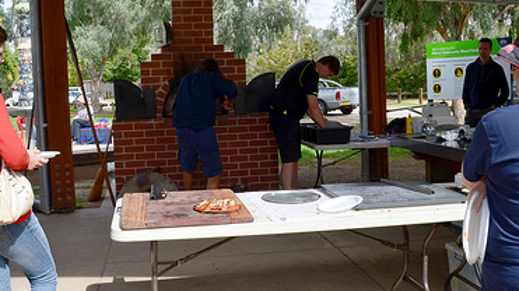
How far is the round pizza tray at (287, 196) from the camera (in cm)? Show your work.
Endpoints: (261, 196), (321, 196)
Real size: about 37.0 cm
Apparent size = 321 - 261 = 60 px
Focal length: about 560 px
Depth = focal length * real size / apparent size = 560 * 37.0 / 60 = 345.3 cm
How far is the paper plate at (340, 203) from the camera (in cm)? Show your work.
Endpoints: (317, 208), (363, 199)
Real size: about 25.8 cm
Apparent size = sqrt((363 - 317)^2 + (208 - 199)^2) = 47 px
Depth = focal length * real size / apparent size = 560 * 25.8 / 47 = 307.4 cm
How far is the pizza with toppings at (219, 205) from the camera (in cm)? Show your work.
Endpoints: (193, 207), (239, 205)
Real size: about 26.1 cm
Apparent size = sqrt((239 - 193)^2 + (207 - 205)^2) = 46 px
Depth = focal length * real size / apparent size = 560 * 26.1 / 46 = 317.7 cm
